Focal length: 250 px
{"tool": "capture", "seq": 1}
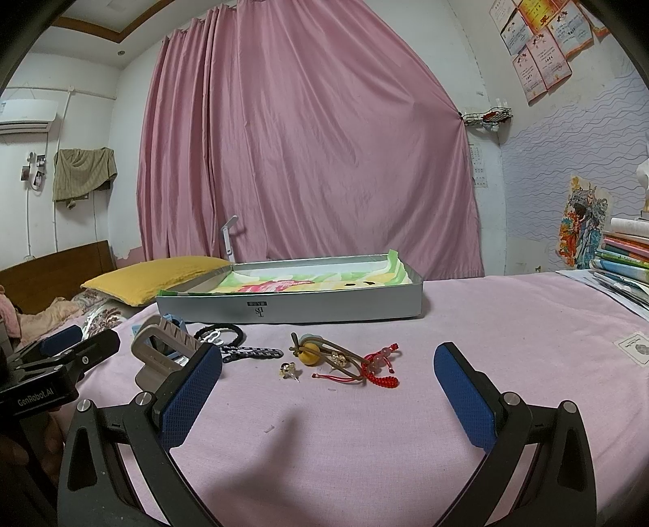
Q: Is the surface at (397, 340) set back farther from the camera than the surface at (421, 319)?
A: no
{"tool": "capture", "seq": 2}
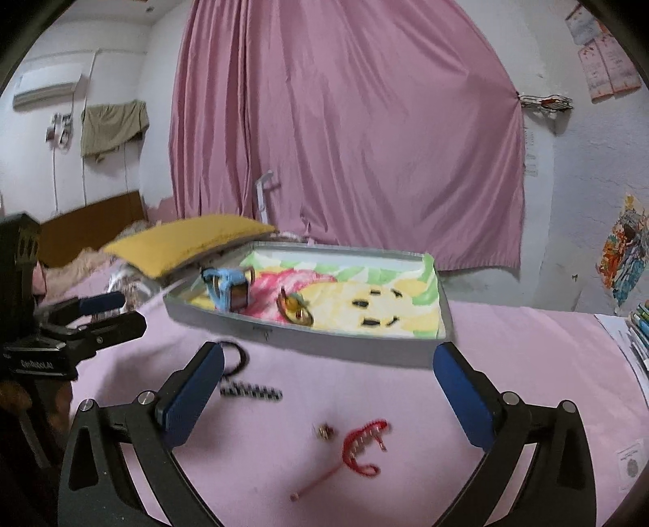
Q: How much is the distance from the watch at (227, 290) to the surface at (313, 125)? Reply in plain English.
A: The direct distance between the watch at (227, 290) and the surface at (313, 125) works out to 52.4 inches.
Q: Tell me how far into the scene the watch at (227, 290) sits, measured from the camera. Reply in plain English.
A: From where the picture was taken, the watch at (227, 290) is about 10.8 inches away.
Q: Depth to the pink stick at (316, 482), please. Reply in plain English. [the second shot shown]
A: The distance between the lens and the pink stick at (316, 482) is 4.8 inches.
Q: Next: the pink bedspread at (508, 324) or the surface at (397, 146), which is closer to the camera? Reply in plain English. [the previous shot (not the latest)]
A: Checking the pink bedspread at (508, 324) against the surface at (397, 146), the one with less depth is the pink bedspread at (508, 324).
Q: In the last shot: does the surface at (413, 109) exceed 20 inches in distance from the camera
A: yes
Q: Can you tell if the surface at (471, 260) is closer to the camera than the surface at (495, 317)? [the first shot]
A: no
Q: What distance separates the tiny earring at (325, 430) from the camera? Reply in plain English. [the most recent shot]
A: The range from the camera to the tiny earring at (325, 430) is 6.4 inches.
